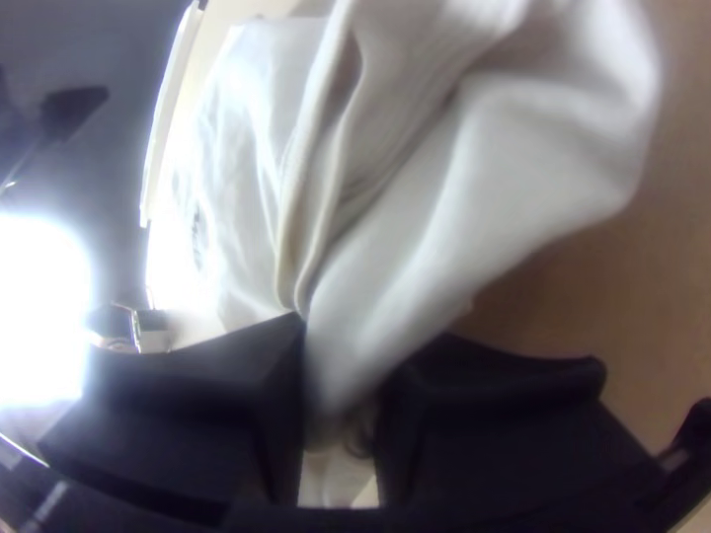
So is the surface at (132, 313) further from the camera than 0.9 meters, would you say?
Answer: No
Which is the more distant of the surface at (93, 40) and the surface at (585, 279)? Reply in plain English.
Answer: The farther one is the surface at (93, 40).
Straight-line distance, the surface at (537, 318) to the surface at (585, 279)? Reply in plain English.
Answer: Roughly 0.022 meters in a straight line.
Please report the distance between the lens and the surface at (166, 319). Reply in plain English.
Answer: 0.556 meters from the camera.
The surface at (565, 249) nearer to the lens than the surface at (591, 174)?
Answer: No
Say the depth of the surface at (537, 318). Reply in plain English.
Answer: Approximately 0.105 meters.
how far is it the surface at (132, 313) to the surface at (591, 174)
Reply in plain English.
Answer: Close to 0.673 meters.
